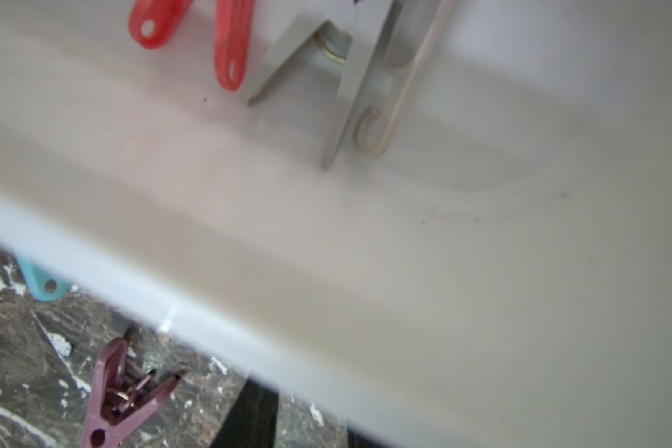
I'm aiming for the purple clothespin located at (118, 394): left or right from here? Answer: Left
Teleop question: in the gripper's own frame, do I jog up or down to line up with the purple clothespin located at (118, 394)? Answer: Down
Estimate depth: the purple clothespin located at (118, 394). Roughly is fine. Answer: About 12 centimetres
